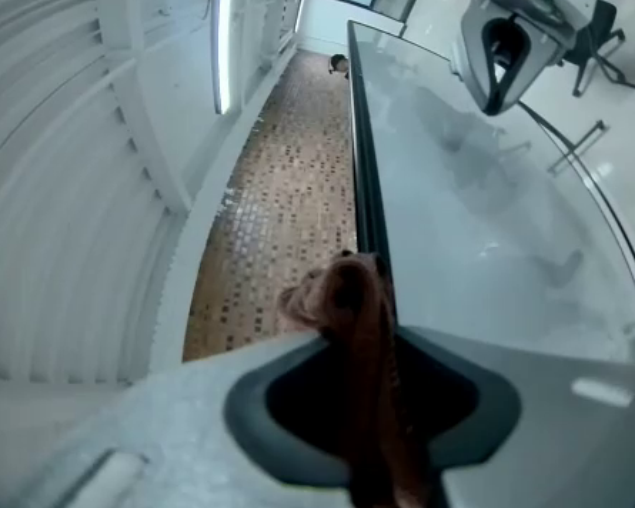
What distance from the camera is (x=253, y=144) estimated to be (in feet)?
7.427

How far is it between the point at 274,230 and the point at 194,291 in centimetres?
79.2

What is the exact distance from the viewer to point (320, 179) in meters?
2.252

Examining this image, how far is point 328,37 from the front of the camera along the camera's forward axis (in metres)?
3.193

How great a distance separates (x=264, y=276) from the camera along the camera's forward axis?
1.700 m

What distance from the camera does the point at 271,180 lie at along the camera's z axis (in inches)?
82.88

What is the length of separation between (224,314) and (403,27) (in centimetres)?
559.1

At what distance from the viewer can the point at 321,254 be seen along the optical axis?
6.146ft

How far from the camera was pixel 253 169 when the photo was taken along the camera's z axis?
2120mm

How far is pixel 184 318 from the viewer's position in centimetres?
143.1

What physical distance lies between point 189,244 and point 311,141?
1828 millimetres

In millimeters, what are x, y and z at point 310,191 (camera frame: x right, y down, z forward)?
(-83, -625, 2149)

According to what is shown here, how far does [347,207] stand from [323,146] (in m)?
0.973

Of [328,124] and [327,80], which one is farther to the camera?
[327,80]

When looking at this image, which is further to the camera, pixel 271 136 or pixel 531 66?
pixel 271 136

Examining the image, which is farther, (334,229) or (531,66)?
(334,229)

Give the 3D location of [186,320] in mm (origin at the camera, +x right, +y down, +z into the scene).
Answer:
(-913, 468, 1434)

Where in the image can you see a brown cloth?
(353, 330)
